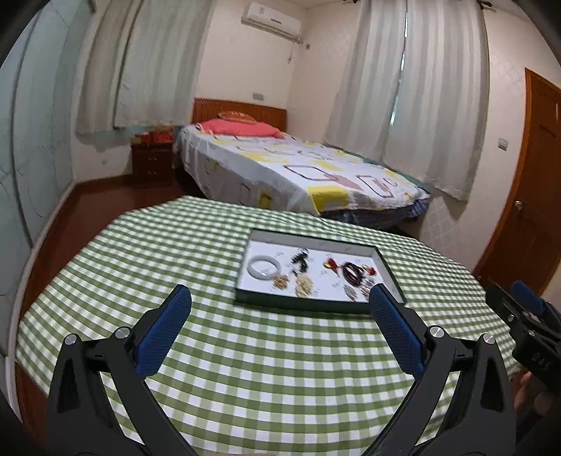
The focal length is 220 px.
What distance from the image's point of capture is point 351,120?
1.980 metres

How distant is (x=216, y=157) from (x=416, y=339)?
4.659 feet

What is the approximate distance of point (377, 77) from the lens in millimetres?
1584

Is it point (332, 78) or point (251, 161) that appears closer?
point (251, 161)

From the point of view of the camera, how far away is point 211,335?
0.280 m

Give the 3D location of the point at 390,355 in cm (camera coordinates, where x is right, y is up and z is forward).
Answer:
(18.4, -21.6, 28.0)

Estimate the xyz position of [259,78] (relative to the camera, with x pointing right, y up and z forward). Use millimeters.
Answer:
(-283, 1957, 2367)

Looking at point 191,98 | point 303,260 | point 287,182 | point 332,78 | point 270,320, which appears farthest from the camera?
point 332,78

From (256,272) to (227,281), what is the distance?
2.40 inches

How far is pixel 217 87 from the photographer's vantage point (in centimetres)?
213.7

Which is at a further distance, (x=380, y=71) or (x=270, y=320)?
(x=380, y=71)

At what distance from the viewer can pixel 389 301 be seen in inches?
3.50

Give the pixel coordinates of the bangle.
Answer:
[263,269]

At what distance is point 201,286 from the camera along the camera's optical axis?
14.29 inches

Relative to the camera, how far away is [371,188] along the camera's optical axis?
3.630 feet

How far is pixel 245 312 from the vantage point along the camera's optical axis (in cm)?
33.3

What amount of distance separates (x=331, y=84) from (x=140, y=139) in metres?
2.198

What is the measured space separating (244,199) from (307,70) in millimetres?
2428
